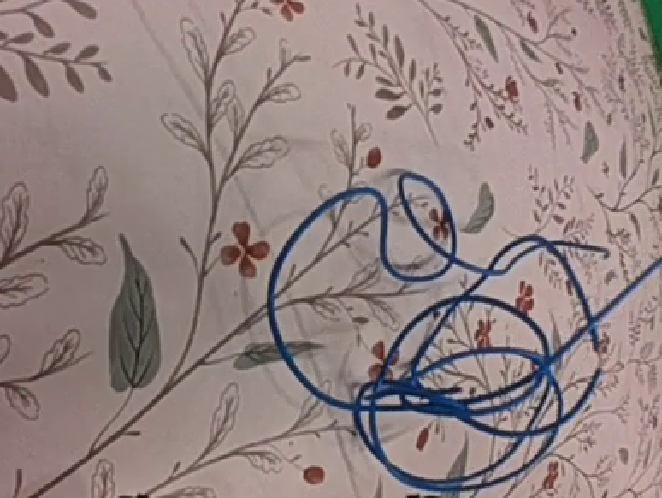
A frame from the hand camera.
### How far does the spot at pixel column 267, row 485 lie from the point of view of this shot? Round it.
6 inches

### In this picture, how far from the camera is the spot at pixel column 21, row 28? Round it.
4 inches

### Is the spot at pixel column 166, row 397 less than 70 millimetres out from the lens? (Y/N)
N

